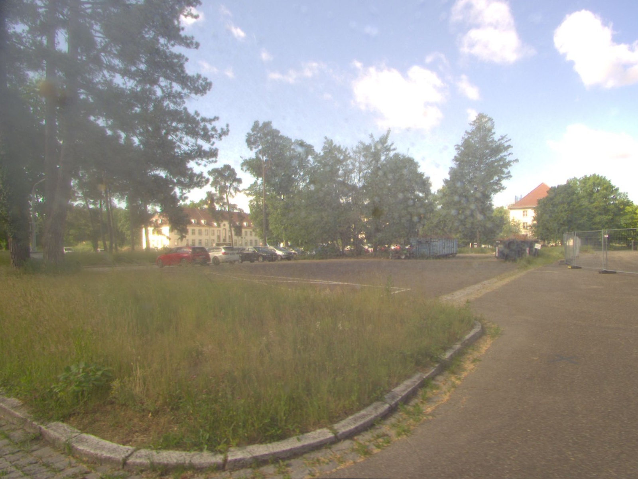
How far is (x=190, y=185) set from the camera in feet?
76.1

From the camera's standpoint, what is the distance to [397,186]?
33086mm

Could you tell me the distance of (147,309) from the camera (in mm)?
6749

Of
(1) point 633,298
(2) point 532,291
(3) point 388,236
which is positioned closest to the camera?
(1) point 633,298

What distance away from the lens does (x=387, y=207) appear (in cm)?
2961

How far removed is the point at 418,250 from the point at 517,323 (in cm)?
2598

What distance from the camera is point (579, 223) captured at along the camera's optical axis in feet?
220

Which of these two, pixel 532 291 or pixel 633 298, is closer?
pixel 633 298

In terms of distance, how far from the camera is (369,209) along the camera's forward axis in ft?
115

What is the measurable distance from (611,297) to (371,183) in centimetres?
2644

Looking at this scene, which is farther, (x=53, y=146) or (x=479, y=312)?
(x=53, y=146)

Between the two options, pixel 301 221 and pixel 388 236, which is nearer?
pixel 388 236

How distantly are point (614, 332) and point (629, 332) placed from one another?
0.78 ft

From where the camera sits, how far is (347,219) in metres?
36.2

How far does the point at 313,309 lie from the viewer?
6.22m

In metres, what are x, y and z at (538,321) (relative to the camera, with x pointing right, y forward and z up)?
(4.30, 7.37, -1.53)

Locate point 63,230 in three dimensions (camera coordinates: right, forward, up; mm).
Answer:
(-11545, 18655, 382)

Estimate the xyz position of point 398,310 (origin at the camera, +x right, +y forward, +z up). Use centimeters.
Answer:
(146, 705, -125)

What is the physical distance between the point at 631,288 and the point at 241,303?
496 inches

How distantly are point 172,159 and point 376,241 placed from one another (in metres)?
18.0

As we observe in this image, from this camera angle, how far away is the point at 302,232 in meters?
37.6

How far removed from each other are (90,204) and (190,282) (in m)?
85.6

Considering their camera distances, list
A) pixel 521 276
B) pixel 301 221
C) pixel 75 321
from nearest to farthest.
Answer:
pixel 75 321 → pixel 521 276 → pixel 301 221
